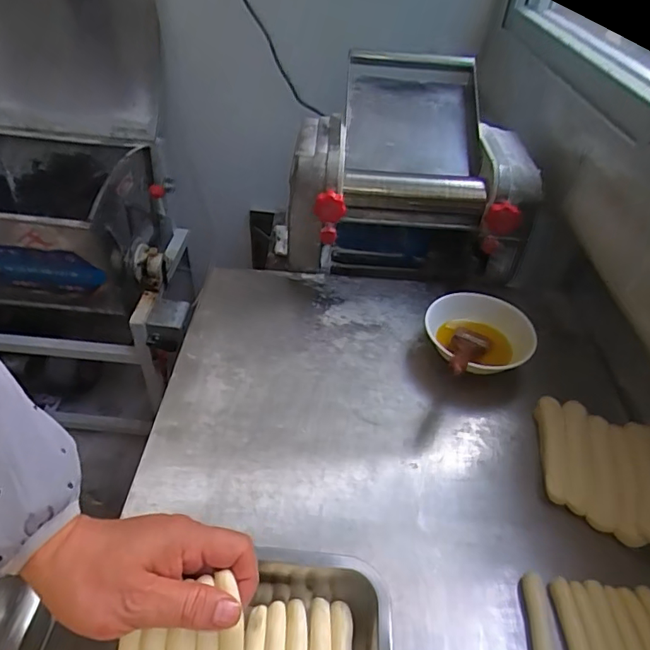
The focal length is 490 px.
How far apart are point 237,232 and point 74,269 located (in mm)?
602

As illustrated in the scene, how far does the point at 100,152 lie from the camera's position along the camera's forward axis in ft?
3.538

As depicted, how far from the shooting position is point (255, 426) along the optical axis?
59.1 cm

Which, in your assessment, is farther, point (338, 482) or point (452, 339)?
point (452, 339)

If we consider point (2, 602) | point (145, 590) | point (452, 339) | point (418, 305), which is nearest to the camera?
point (145, 590)

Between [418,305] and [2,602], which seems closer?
[2,602]

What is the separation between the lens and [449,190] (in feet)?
2.497

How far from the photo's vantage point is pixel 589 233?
0.604 meters

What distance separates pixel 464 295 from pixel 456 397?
0.164 m

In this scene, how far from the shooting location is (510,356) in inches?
25.83

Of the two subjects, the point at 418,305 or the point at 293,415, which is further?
the point at 418,305

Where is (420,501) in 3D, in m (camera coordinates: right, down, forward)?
(0.106, 0.195, 0.538)

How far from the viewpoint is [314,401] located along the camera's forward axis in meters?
0.622

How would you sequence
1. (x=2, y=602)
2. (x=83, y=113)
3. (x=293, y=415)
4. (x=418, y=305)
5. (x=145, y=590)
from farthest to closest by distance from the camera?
1. (x=83, y=113)
2. (x=418, y=305)
3. (x=293, y=415)
4. (x=2, y=602)
5. (x=145, y=590)

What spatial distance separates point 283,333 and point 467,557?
1.234 feet

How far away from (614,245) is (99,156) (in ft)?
3.357

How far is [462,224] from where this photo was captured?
2.570ft

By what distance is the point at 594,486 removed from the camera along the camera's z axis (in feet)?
1.742

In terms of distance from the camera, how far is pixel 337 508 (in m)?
0.522

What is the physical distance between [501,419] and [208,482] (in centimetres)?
37.1

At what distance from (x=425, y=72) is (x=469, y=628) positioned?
2.933ft

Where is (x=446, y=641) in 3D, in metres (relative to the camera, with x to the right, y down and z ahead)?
(0.108, 0.282, 0.434)

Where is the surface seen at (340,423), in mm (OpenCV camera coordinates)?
(19, 121, 602)
